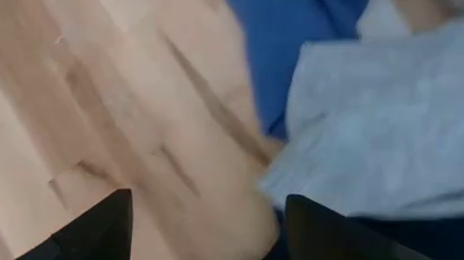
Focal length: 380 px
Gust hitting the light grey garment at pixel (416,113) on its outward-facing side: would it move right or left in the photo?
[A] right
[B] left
[B]
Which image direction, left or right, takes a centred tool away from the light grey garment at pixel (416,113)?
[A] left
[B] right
[A]
